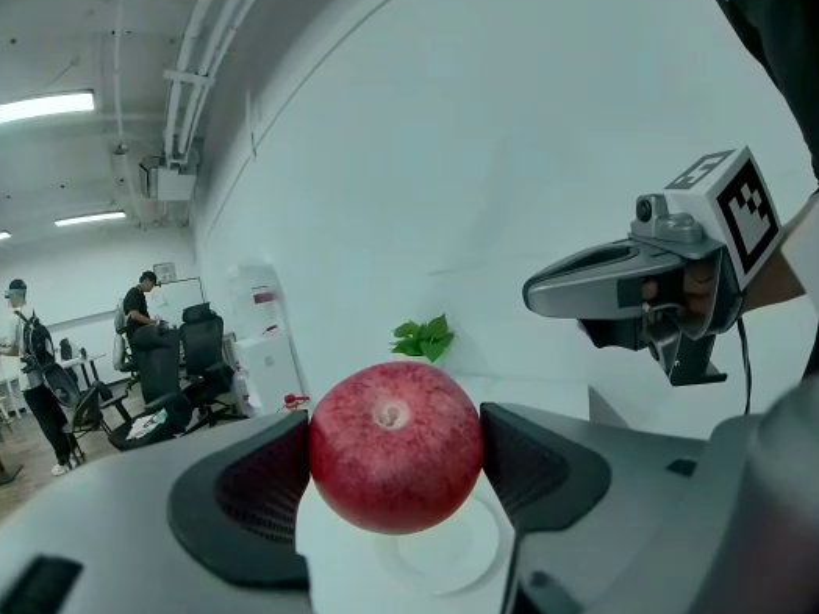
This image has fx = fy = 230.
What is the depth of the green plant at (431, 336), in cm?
67.8
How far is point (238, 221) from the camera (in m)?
1.802
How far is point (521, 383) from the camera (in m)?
0.540
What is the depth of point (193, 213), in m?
3.568
